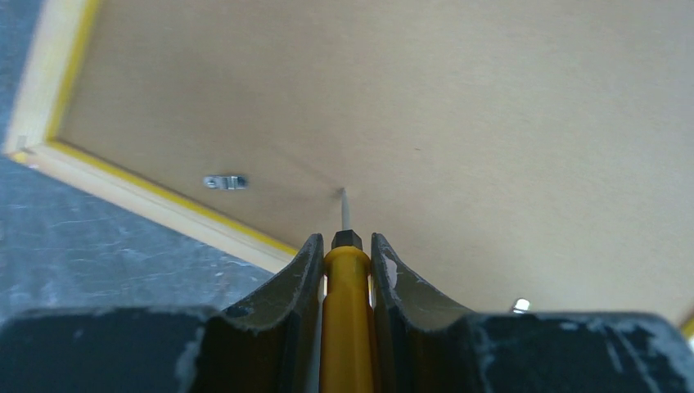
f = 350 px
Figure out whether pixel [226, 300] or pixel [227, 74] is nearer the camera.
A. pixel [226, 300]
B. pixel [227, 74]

B.

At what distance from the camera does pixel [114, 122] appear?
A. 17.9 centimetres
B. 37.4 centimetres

A.

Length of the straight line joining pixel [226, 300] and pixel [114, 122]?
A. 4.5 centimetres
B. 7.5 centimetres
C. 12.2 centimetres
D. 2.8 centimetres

C.

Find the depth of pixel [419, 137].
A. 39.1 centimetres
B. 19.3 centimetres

B.

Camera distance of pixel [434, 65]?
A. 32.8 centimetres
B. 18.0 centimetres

B.

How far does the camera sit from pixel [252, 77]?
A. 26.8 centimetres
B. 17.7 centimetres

B.

